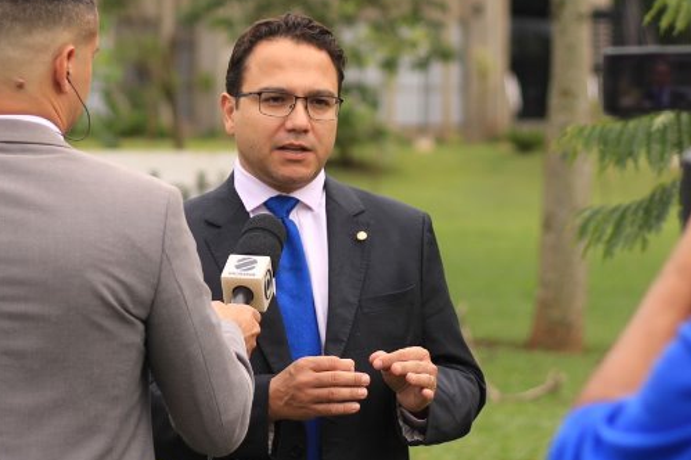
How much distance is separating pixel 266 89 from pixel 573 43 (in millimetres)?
12853

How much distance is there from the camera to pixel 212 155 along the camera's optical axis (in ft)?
48.5

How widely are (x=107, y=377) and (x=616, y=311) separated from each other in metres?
18.5

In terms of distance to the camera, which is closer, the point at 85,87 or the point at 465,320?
the point at 85,87

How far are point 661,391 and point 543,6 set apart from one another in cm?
5586

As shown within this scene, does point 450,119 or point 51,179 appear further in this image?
point 450,119

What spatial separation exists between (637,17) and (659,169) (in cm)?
234

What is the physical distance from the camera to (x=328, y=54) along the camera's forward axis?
4.39m

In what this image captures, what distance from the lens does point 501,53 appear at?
52839mm

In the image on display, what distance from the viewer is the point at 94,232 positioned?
301 centimetres

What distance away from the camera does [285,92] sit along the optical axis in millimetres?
4311

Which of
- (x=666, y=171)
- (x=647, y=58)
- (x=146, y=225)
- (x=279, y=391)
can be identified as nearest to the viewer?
(x=647, y=58)

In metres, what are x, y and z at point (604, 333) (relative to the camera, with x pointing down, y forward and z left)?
(1.26, 19.03, -3.16)

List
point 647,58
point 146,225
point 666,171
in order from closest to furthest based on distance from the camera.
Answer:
point 647,58, point 146,225, point 666,171

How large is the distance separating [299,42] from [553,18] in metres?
13.1

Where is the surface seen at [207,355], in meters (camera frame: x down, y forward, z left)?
(0.25, 3.12, 0.28)

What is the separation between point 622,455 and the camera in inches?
85.4

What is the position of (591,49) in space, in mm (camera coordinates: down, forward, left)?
(-2028, 17509, -2765)

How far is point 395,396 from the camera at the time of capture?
13.6ft

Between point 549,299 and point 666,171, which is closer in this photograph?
point 666,171

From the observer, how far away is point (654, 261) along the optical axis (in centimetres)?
2619

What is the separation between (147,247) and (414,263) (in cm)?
140

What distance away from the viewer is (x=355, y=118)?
35.4 m
